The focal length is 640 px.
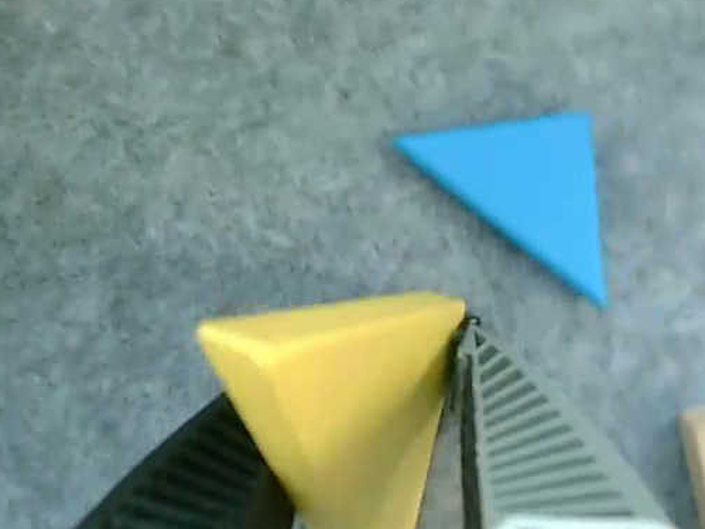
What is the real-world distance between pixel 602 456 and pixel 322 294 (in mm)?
51

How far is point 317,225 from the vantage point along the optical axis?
110 mm

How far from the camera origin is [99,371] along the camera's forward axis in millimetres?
122

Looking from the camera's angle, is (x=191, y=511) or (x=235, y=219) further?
(x=235, y=219)

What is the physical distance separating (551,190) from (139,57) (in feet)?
0.24

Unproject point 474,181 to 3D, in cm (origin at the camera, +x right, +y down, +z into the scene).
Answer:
(1.9, -1.3, 10.0)

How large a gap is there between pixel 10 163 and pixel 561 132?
0.10 m

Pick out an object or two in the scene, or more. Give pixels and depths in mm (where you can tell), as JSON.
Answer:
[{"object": "tilted yellow triangle", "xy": [331, 417]}, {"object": "blue triangle", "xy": [520, 193], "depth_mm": 99}]

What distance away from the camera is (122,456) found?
0.407ft

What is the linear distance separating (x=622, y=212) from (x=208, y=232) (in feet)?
0.23

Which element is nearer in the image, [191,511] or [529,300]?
[191,511]

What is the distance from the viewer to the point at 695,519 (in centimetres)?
10.8

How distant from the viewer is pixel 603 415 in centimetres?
10.8

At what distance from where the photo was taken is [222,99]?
0.360 feet

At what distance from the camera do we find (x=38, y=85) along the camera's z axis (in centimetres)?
11.5

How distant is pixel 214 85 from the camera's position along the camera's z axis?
0.359 feet

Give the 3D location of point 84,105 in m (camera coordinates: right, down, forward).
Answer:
(-0.048, -0.028, 0.114)
